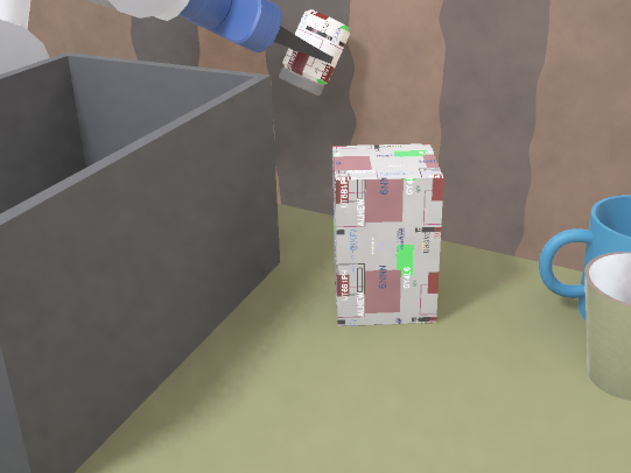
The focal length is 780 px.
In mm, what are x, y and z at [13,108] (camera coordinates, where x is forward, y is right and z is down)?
(632, -241, -102)

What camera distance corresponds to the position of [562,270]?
664mm

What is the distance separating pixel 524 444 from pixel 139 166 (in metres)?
0.29

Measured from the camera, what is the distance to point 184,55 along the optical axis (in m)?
1.20

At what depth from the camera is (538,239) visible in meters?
1.03

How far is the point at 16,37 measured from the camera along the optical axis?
2.324ft

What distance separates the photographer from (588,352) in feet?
1.72

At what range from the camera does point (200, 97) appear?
2.093 ft

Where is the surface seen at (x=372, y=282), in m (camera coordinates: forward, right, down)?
(0.581, 0.043, 0.034)

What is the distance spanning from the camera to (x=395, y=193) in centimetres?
54.7

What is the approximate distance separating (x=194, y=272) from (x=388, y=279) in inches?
5.62

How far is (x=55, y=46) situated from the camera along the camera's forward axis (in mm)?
1325

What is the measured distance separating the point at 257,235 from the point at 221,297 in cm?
6.6

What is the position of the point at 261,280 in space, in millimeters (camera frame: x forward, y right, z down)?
(662, -45, 37)

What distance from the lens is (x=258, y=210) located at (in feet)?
2.08
